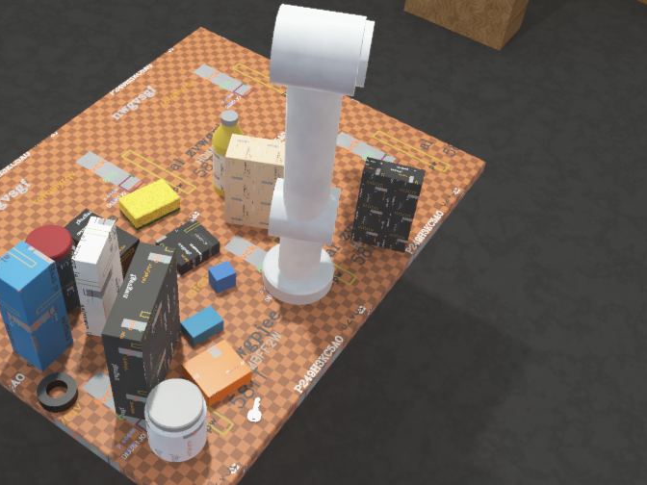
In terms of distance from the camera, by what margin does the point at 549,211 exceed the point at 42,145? It's 2.9 ft farther away.
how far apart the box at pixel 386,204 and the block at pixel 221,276 About 1.0 ft apart.
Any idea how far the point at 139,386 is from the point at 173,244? Close to 1.1 ft.
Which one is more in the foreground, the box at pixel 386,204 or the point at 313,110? The point at 313,110 is nearer.
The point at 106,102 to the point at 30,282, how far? Approximately 2.2 ft.
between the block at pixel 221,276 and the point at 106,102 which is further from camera The point at 106,102 is further away.
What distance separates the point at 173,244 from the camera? About 4.7 ft.
